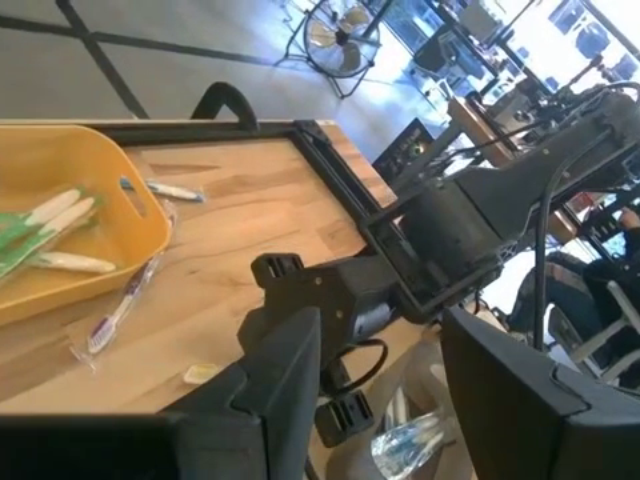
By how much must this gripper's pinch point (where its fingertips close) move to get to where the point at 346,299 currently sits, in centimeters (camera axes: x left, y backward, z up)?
(0.1, -15.6, -1.6)

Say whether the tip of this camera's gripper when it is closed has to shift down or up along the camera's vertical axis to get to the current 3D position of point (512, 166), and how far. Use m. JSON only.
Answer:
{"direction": "up", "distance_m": 0.077}

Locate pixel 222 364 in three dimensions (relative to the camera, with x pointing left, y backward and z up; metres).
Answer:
(0.097, -0.435, -0.124)

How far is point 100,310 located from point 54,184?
0.128 metres

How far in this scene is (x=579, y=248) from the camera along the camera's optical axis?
6.976 ft

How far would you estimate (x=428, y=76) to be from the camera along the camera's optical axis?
4416 mm

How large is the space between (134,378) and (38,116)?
5.159 ft

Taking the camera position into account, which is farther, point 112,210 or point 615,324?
point 615,324

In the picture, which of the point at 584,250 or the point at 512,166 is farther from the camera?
the point at 584,250

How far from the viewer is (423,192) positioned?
1.012 ft

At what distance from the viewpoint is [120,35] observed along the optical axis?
7.165 feet

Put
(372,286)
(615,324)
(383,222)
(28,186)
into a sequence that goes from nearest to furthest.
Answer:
(372,286), (383,222), (28,186), (615,324)

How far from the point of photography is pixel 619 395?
0.061 metres

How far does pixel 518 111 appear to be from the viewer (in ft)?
6.648

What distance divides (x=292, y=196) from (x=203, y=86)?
1.927m

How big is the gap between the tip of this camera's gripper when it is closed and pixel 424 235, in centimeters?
20.3

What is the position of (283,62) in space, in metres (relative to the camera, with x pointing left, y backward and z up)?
(0.261, -3.159, 1.290)

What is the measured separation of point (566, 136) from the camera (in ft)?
1.094

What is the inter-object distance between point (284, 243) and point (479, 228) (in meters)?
0.343

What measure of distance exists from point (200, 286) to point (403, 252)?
25.7cm

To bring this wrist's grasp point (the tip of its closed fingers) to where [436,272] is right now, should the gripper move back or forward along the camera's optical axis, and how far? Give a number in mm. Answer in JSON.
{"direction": "forward", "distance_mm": 192}

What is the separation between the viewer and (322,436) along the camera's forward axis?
0.360 m

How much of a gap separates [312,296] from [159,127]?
15.94 inches

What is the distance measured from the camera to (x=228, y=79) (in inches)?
100.29

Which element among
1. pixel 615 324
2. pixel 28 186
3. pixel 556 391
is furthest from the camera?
pixel 615 324

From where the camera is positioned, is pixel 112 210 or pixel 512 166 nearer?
pixel 512 166

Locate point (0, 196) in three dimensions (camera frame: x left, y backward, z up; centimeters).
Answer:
(27.4, -38.9, 3.7)
